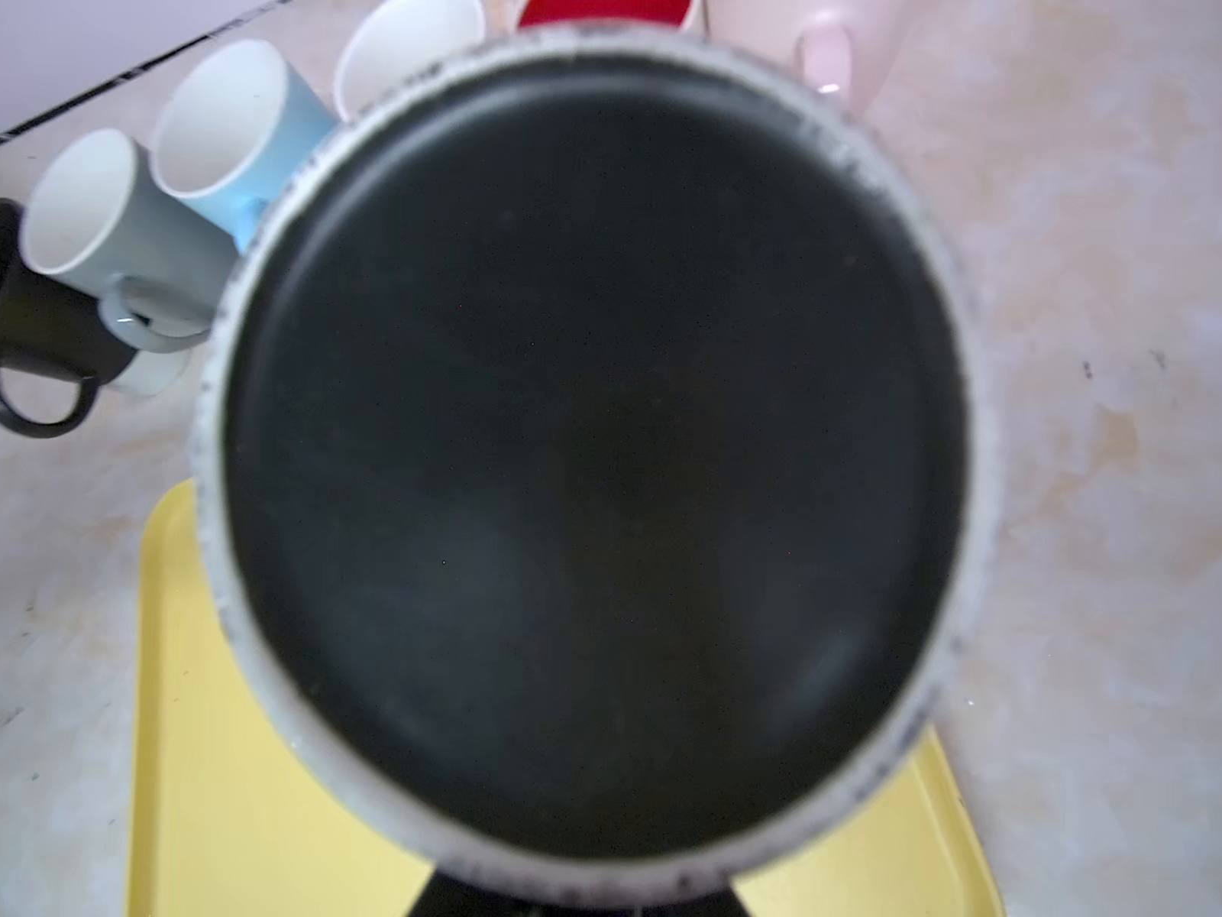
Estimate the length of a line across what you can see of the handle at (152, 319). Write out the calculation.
True size: about 3.6 cm
Edge pixels: (137, 349), (170, 287)
Size in the image = sqrt((170 - 137)^2 + (349 - 287)^2) = 70 px
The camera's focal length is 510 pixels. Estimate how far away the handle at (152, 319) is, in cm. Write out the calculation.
Depth = focal length * true size / size in the image = 510 * 3.6 / 70 = 26.2 cm
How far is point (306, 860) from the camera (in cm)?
24.7
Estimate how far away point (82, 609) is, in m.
0.339
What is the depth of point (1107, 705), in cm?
17.4
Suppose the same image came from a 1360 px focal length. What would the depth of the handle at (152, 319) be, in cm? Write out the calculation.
Depth = focal length * true size / size in the image = 1360 * 3.6 / 70 = 69.9 cm
